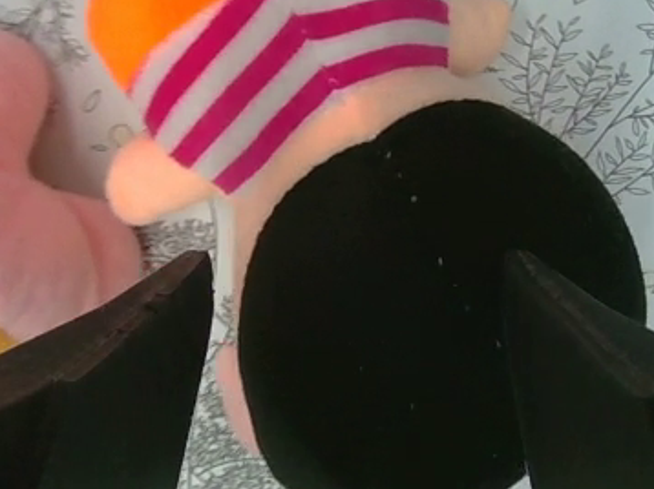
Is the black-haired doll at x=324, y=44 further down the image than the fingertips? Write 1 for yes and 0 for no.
0.
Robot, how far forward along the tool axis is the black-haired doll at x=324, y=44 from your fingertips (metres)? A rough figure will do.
Approximately 0.05 m.
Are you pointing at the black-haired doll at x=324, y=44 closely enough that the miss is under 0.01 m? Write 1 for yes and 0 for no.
0
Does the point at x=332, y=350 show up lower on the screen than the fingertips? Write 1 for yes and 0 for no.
1.
